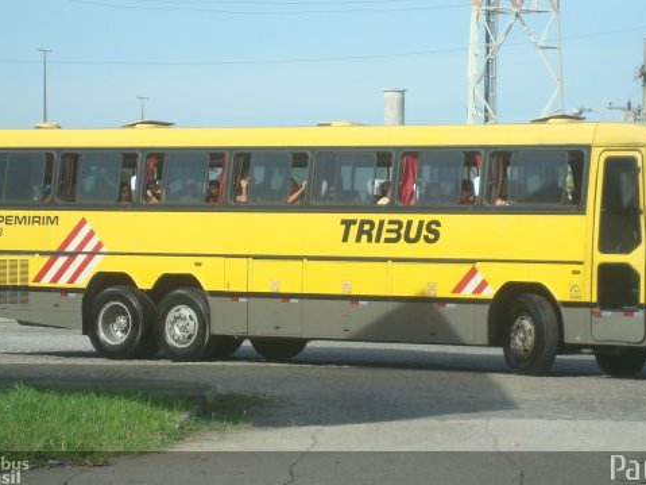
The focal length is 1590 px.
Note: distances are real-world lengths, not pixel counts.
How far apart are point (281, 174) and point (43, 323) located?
4080 mm

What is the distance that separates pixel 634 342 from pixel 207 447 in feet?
25.8

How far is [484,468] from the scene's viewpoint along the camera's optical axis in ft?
37.1

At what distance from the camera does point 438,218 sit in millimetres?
20313

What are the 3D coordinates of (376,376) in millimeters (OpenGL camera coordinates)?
(650, -1608, -19193)

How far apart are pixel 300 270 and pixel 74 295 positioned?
3411 millimetres

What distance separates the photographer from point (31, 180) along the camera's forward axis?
2299cm

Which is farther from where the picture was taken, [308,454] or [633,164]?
[633,164]

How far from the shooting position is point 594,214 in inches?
757

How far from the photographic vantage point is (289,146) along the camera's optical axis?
21.6 metres

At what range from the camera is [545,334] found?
1927 centimetres

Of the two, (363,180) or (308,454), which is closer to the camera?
(308,454)

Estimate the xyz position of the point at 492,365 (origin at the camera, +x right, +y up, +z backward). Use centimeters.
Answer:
(234, -169, -2193)

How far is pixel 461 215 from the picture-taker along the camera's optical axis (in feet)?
66.2

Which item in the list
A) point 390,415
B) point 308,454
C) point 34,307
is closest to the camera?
point 308,454

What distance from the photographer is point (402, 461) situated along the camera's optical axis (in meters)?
11.6

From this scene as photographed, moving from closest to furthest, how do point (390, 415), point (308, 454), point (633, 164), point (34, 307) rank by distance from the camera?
point (308, 454) < point (390, 415) < point (633, 164) < point (34, 307)

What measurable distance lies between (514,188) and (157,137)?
17.8 ft

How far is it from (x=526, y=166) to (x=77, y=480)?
10.4 meters

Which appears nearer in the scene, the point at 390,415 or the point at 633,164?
the point at 390,415

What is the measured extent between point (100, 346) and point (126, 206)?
6.50 feet

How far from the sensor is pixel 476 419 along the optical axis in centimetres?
1444

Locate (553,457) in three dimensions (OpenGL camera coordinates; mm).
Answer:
(1728, -1607, -11906)
